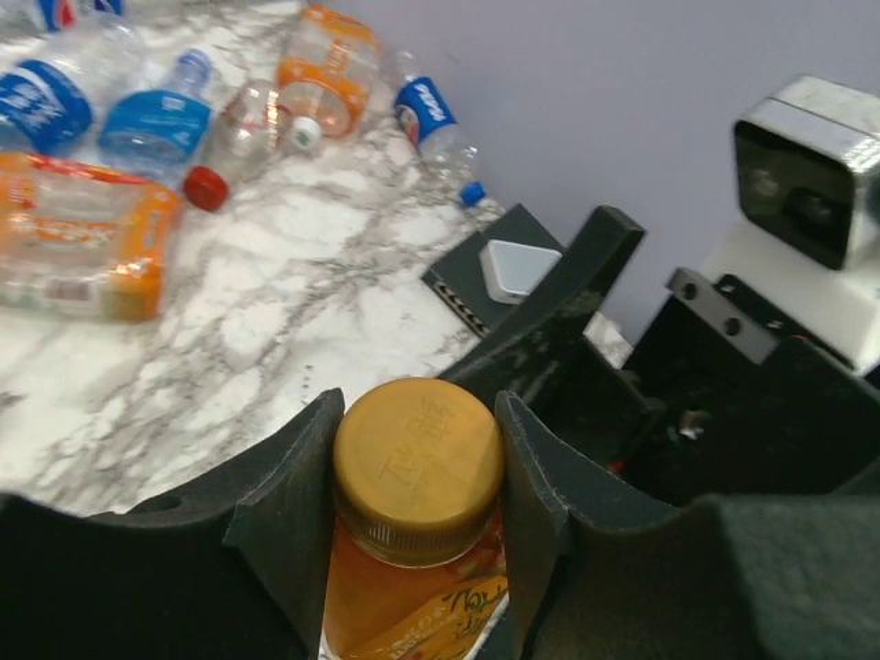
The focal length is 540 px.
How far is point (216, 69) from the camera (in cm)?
60.9
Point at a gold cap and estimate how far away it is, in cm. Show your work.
Pixel: (417, 453)
Opposite edges: (418, 378), (418, 565)
Apparent size = 565 - 378 = 187 px
Real size ≈ 4.2 cm
Depth = focal length × real size / apparent size = 540 × 4.2 / 187 = 12.1 cm
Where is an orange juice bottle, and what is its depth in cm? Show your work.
Pixel: (327, 69)
Opposite edges: (280, 65), (367, 98)
Apparent size = √((367 - 280)² + (98 - 65)²) = 93 px
Real size ≈ 9.8 cm
Depth = focal length × real size / apparent size = 540 × 9.8 / 93 = 56.9 cm
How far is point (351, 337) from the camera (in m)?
0.524
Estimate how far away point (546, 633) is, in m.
0.075
